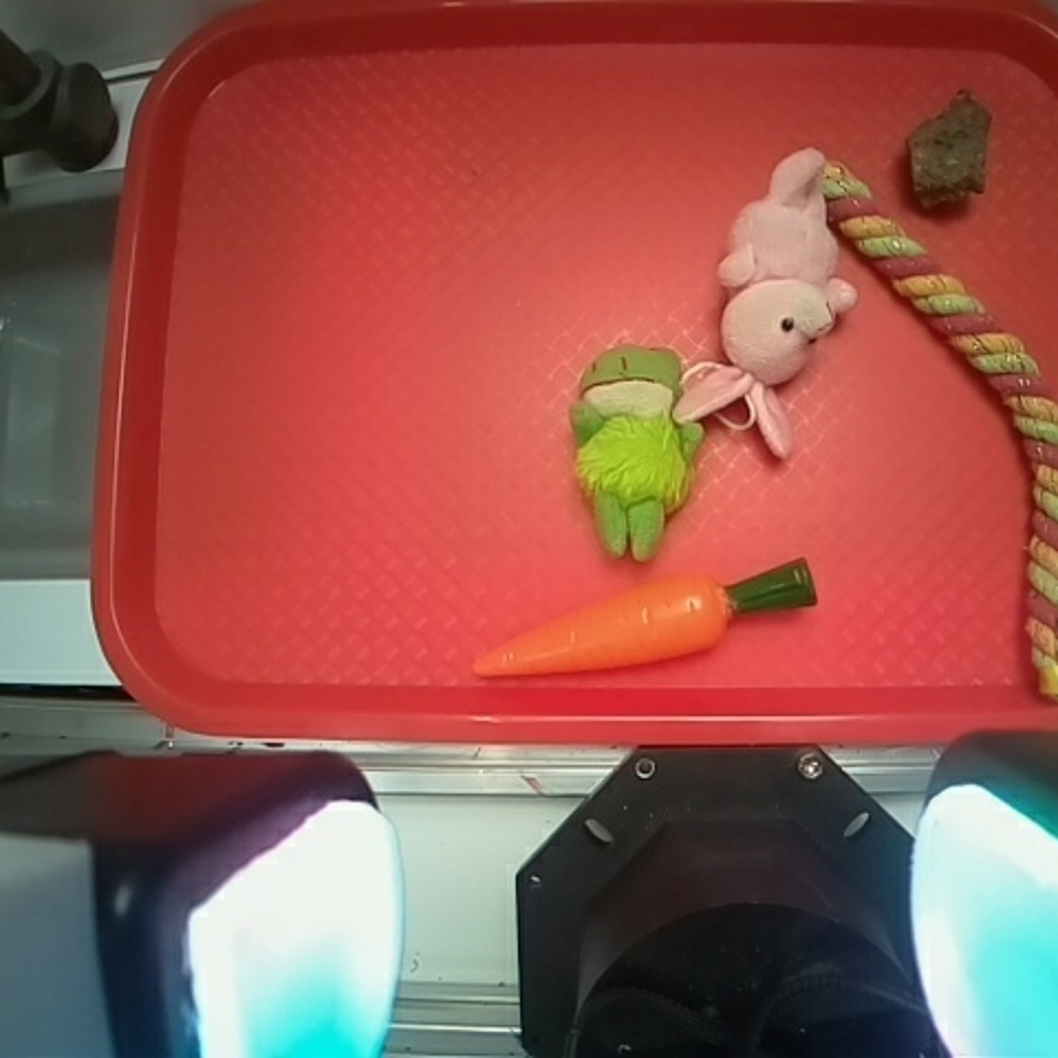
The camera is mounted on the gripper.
1. A list of the two items meant to run from left to right was accidentally written right to left. Which item heads that mistaken list, the rock @ column 951, row 150 or the toy carrot @ column 633, row 624?
The rock.
2. When the rock @ column 951, row 150 is pulled away from the green plush toy @ column 638, row 441, which side of the rock @ column 951, row 150 goes first, right or left?
Right.
